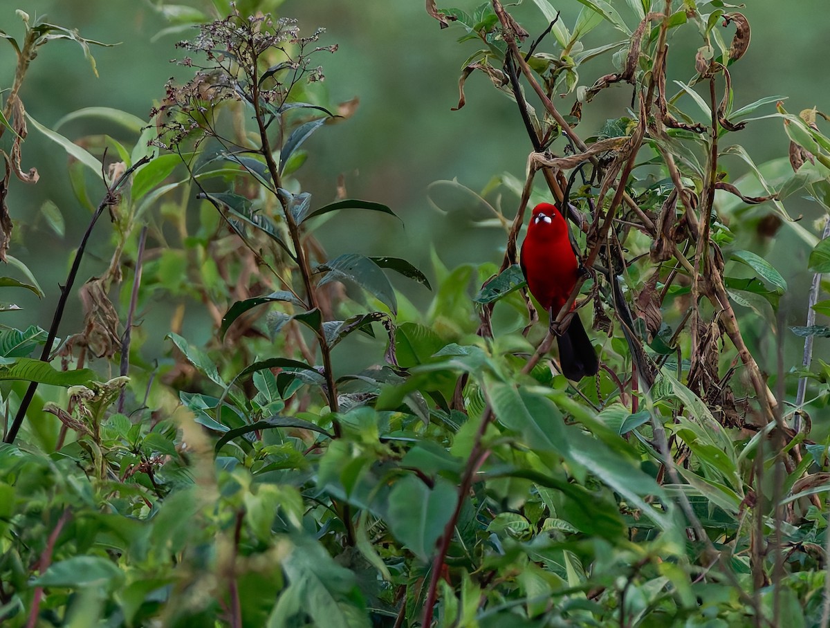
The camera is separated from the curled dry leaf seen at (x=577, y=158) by 4 ft.
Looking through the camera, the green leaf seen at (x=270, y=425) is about 4 ft away.
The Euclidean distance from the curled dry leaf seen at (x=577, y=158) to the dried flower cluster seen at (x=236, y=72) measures 1 ft.
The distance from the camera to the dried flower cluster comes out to 5 ft.
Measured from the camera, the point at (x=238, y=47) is 4 ft away.
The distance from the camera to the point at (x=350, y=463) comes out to 3 ft.
